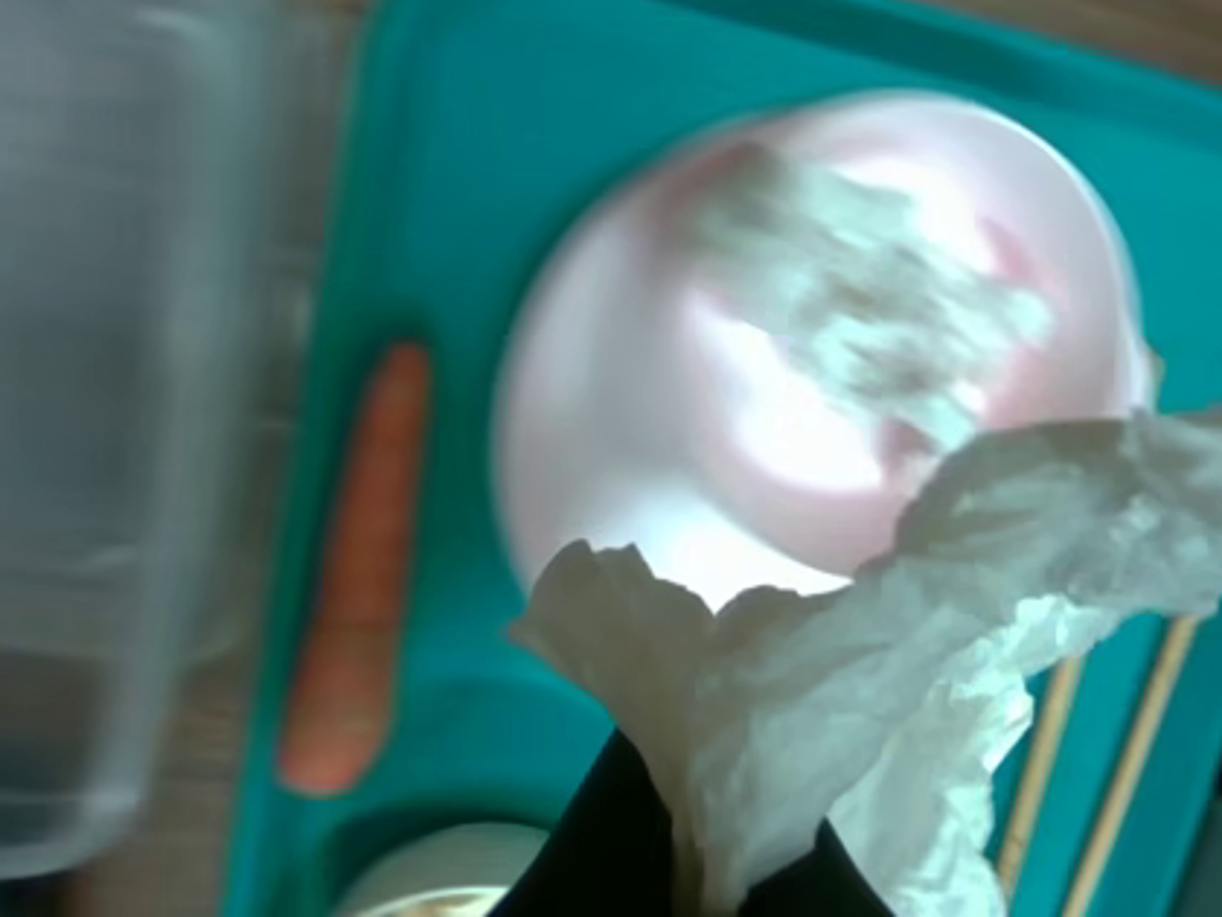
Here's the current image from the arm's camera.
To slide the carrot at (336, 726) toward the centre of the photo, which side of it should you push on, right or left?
left
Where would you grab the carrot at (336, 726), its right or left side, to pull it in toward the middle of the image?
right
